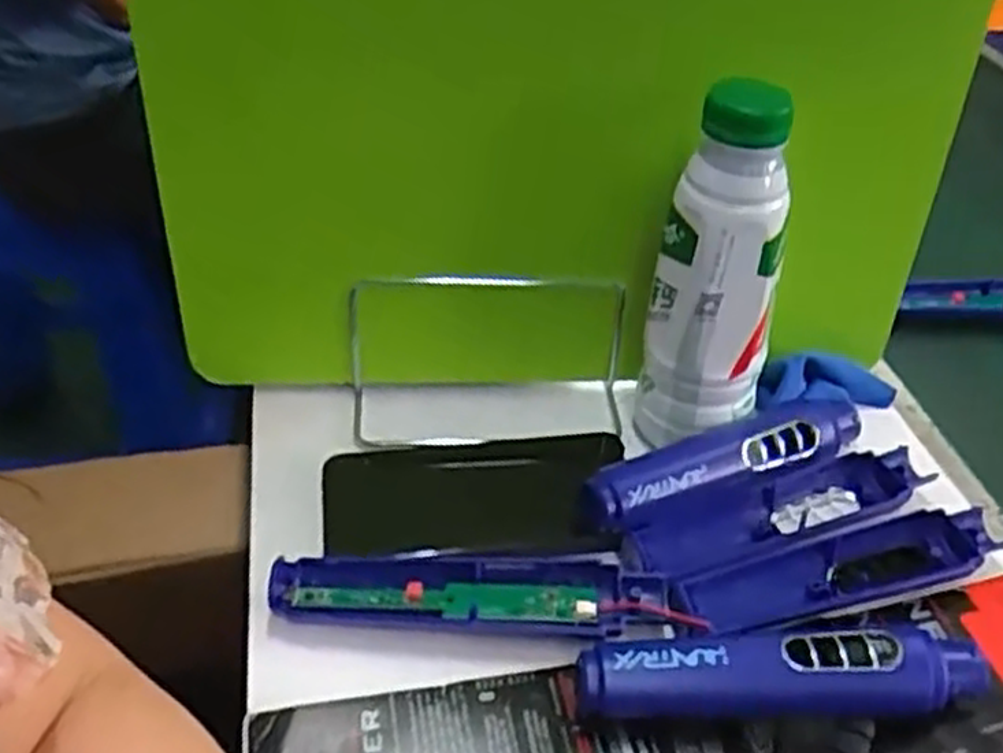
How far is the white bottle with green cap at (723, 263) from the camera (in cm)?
48.5
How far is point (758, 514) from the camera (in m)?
0.48
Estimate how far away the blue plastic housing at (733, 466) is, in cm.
50.5
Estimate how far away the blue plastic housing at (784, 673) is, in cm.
41.1
